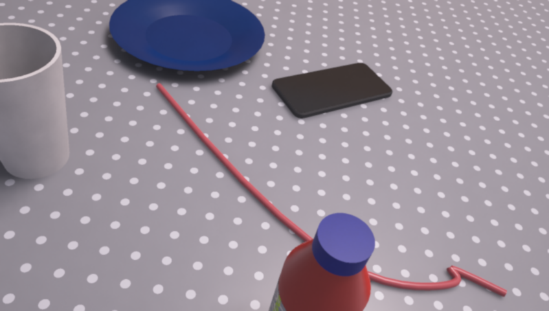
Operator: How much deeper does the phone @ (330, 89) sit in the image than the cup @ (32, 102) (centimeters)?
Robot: 20.7cm
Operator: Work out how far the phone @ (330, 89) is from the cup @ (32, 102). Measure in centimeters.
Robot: 32.4cm
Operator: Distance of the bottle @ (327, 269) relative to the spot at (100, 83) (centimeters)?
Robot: 37.1cm
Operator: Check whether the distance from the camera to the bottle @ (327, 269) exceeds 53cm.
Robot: no
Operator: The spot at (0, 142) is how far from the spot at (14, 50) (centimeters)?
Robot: 7.7cm
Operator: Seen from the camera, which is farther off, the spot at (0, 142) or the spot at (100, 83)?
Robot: the spot at (100, 83)
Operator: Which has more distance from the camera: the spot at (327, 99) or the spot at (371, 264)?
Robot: the spot at (327, 99)
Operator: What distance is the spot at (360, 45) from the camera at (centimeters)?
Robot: 63.7cm
